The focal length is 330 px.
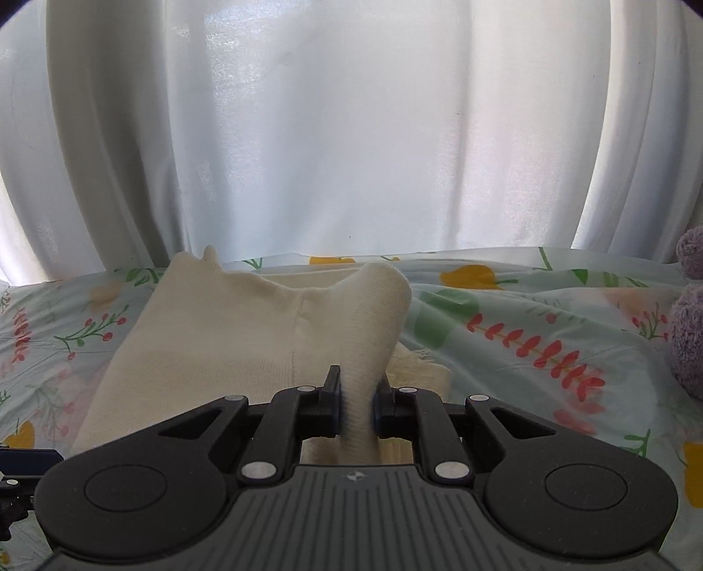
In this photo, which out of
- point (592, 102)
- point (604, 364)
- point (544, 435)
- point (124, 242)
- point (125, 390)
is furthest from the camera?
point (124, 242)

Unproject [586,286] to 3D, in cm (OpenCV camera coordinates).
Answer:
(25.3, -1.3, 29.9)

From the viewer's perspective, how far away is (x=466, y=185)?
1.132 feet

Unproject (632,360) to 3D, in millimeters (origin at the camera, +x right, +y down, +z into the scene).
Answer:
(228, 52, 198)

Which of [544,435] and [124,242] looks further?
[124,242]

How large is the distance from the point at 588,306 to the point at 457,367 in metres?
0.151

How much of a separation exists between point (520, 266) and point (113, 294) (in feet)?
1.595

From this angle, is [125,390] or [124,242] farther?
[124,242]

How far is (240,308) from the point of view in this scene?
9.97 inches

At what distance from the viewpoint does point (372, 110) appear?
0.959 feet

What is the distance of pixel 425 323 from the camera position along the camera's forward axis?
0.267 m

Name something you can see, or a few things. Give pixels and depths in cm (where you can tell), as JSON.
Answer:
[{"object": "cream garment", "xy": [211, 334]}, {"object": "floral bedsheet", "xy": [527, 334], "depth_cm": 24.8}]

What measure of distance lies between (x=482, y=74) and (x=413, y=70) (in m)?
0.071

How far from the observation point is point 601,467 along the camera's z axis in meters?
0.047

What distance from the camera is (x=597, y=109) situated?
24.9cm

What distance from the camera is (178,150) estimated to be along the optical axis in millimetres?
300

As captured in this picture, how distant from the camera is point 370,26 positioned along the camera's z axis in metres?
0.231

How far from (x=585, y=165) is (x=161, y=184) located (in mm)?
502
